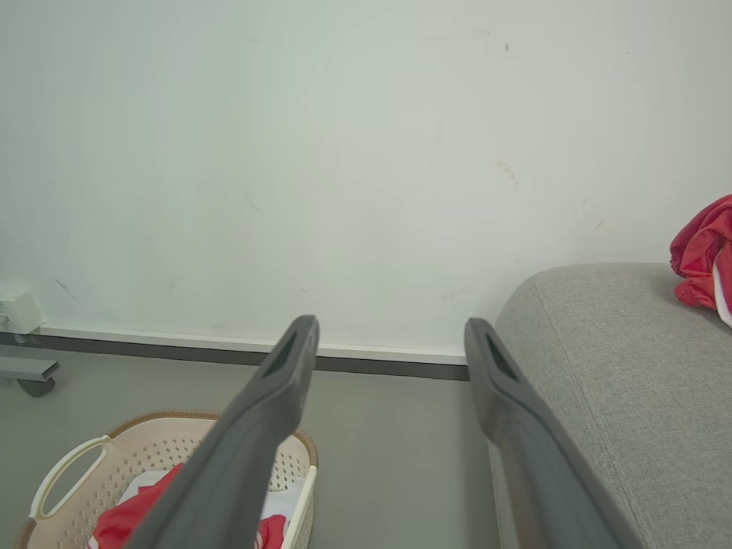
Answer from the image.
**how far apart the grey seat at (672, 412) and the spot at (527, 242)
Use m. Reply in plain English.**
A string stretched from the grey seat at (672, 412) to the spot at (527, 242) would measure 0.399 meters.

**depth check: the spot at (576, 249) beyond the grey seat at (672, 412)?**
Yes.

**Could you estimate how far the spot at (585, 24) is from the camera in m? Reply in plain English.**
The range from the camera to the spot at (585, 24) is 0.466 meters.

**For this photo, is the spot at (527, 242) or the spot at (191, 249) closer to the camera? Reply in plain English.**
Between the spot at (191, 249) and the spot at (527, 242), the nearer to the camera turns out to be the spot at (527, 242).

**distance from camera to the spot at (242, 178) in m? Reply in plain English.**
The spot at (242, 178) lies at roughly 0.646 meters from the camera.

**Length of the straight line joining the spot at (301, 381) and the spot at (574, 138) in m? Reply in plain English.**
The Euclidean distance from the spot at (301, 381) to the spot at (574, 138) measures 0.581 meters.

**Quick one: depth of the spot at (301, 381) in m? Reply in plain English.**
Measured from the camera, the spot at (301, 381) is 0.090 meters away.

